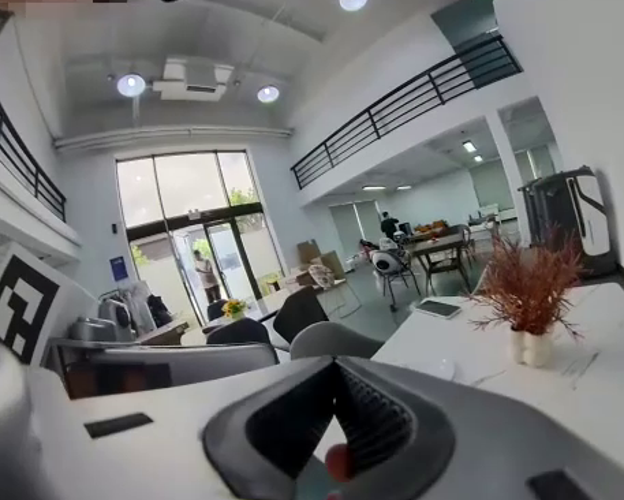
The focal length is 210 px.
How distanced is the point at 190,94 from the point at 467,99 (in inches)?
216.97

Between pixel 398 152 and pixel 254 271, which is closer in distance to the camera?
pixel 398 152

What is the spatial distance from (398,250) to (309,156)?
4.102 meters

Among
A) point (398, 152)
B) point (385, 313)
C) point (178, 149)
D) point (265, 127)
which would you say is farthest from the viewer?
point (265, 127)

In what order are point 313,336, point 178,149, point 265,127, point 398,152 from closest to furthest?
point 313,336, point 398,152, point 178,149, point 265,127

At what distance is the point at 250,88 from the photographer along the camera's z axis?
15.325ft

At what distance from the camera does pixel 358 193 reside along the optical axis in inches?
262.99

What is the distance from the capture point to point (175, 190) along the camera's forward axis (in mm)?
4558

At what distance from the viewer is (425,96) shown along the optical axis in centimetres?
302.1

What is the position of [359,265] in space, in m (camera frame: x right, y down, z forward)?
(1.484, 0.486, 6.263)

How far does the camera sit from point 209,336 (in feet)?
3.538

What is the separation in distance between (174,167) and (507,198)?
27.816 feet

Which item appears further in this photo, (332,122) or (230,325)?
(332,122)

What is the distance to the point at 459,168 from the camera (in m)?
4.662

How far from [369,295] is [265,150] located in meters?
4.952

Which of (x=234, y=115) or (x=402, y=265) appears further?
(x=234, y=115)

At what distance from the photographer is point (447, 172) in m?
4.941

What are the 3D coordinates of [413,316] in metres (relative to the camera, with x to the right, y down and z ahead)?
(0.361, 0.238, 0.664)

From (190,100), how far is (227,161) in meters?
1.881

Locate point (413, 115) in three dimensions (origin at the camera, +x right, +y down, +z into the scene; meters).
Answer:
(1.887, -2.631, 3.313)

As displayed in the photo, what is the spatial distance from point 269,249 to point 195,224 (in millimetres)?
2017

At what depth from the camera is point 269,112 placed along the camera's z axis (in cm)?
557.4

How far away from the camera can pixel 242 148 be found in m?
5.440
